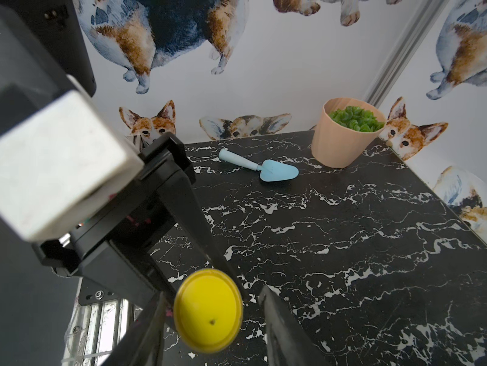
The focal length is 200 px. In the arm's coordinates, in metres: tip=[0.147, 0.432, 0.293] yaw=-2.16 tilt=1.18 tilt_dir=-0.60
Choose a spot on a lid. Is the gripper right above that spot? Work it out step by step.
Lid: pixel (208, 310)
Where the gripper would land: (216, 302)
Gap right in the image ≈ -0.004 m
Gap up in the image ≈ -0.005 m
Image right, in the arm's axes = (cos(yaw), sin(yaw)) = (cos(-2.16), sin(-2.16)) = (-0.556, -0.831)
Image up, in the arm's axes = (-sin(yaw), cos(yaw)) = (0.831, -0.556)
Move = gap right · image right + gap up · image up = -0.004 · (-0.556, -0.831) + (-0.005) · (0.831, -0.556) = (-0.002, 0.006) m
Goal = tip + move = (0.147, 0.432) + (-0.002, 0.006) = (0.145, 0.438) m
Distance to move = √((-0.002)² + 0.006²) = 0.006 m
Lined up (within 0.02 m)? 0.006 < 0.02, so yes
